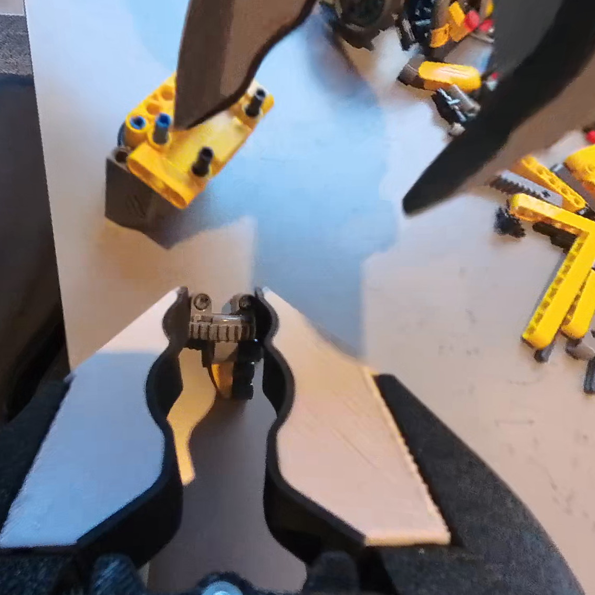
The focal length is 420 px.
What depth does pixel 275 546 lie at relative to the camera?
0.141 meters

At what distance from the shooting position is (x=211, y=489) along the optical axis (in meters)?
0.141

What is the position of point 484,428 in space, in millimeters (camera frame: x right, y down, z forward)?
(75, 57, 189)

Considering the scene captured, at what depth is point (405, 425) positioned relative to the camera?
0.284ft

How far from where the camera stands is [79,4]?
20.3 cm

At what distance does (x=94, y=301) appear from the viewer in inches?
5.95

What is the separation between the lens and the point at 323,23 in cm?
25.4

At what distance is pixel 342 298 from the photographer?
190 mm

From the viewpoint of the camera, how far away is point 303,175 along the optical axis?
0.209 meters

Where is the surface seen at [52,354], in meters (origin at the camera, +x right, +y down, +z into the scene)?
(-0.157, 0.037, 0.244)

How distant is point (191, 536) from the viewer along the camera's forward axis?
0.434 feet
